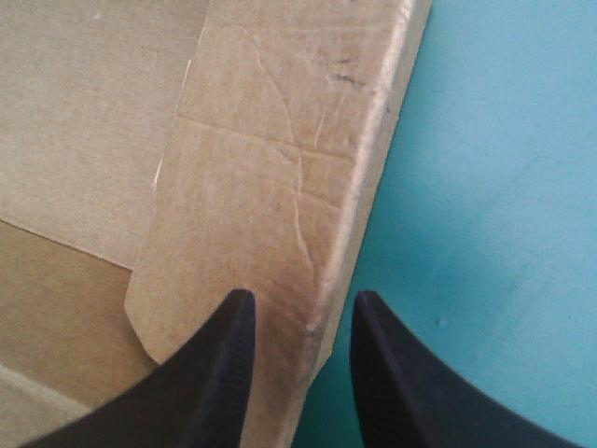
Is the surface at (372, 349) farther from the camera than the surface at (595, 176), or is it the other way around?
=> the surface at (595, 176)
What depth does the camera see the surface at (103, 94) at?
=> 27 centimeters
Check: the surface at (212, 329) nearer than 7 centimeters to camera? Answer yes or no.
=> no
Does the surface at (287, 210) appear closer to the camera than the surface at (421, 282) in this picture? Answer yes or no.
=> yes
